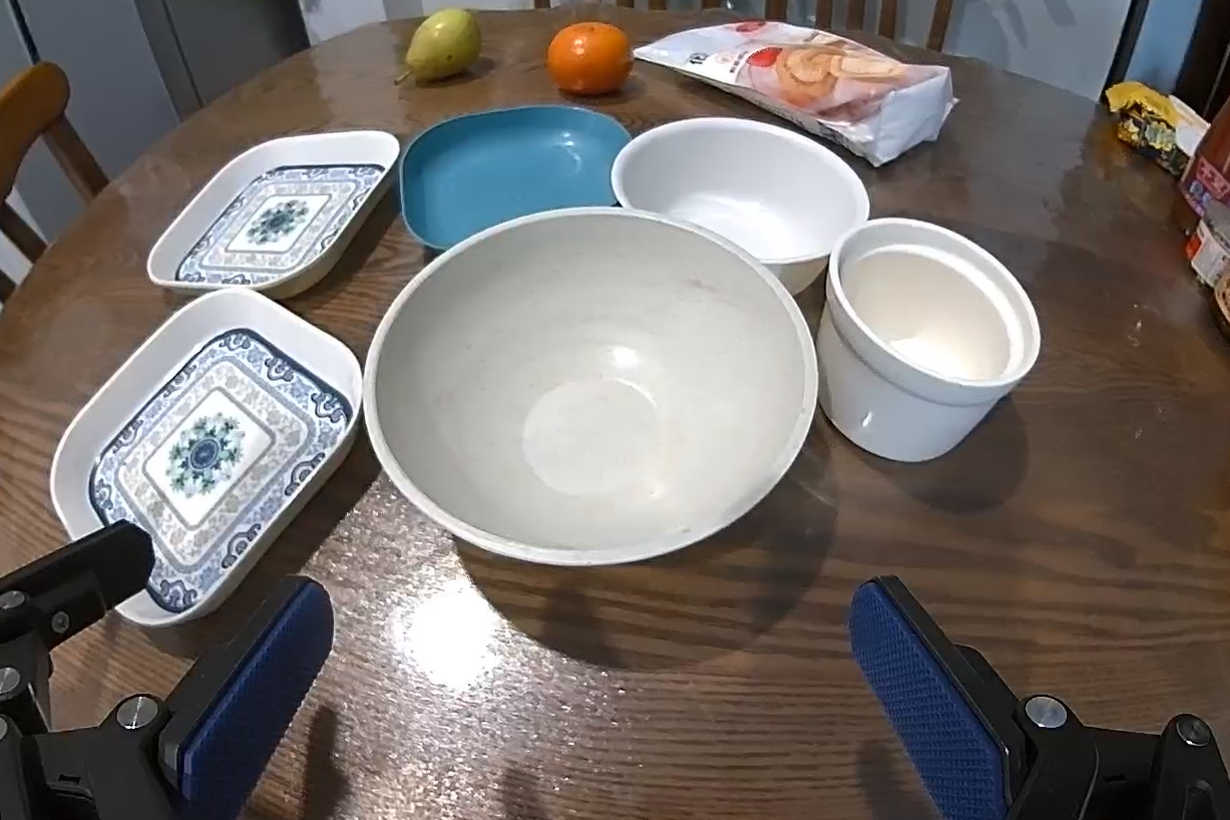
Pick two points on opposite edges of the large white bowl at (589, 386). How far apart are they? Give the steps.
Physical span ≈ 13.6 cm
Edge pixels: (367, 386), (816, 386)
Span in pixels = 816 − 367 = 449 px
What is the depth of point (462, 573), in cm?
20.5
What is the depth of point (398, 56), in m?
0.492
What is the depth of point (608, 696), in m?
0.178
